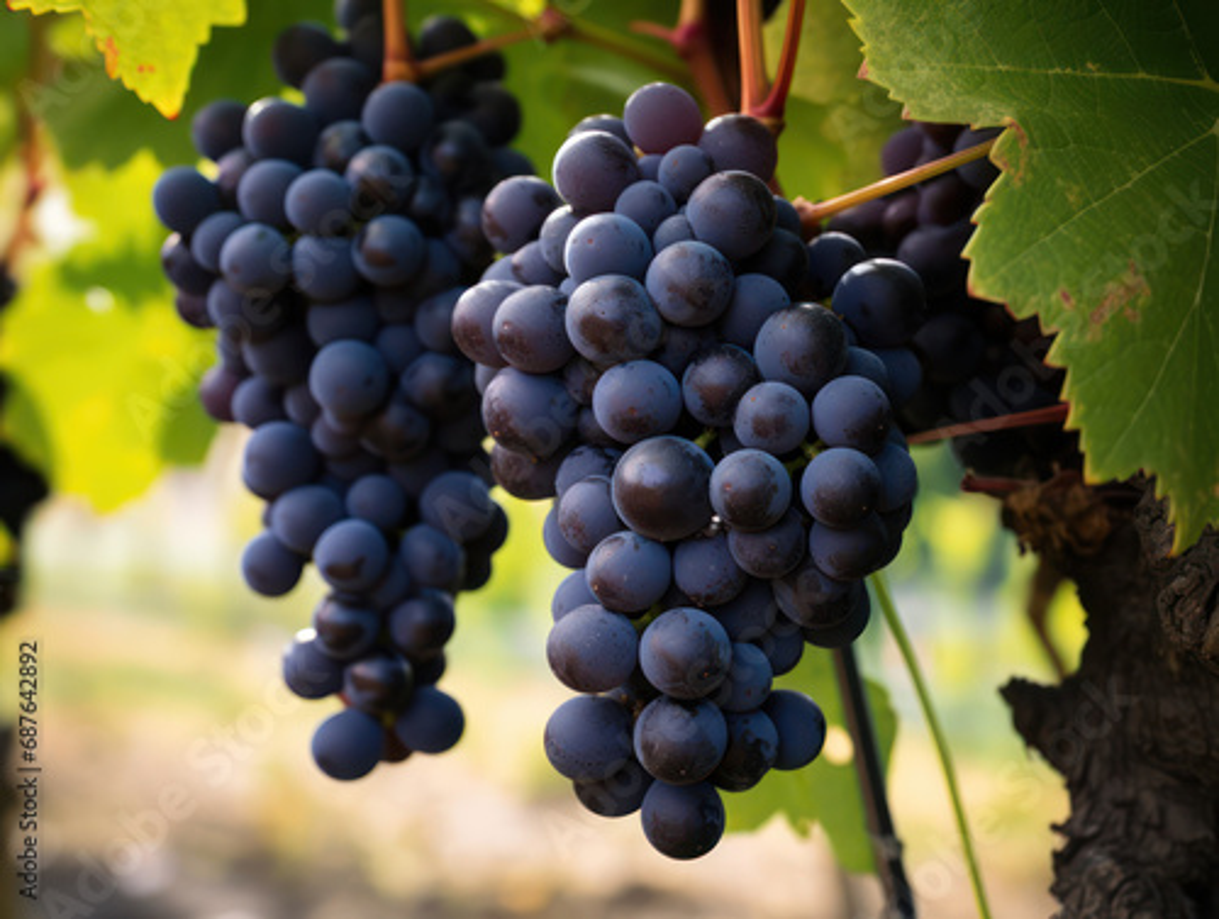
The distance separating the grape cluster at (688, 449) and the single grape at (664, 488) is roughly 0.9 centimeters.
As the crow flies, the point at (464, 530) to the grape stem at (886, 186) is 11.4 centimeters.
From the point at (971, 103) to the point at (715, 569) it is 8.7 centimeters.
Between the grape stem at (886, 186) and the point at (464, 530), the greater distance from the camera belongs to the point at (464, 530).
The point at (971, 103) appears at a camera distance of 27.2 centimeters.
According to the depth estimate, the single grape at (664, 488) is 25.5 centimeters from the camera.
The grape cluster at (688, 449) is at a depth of 26.1 centimeters.
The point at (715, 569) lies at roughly 26.1 centimeters from the camera.
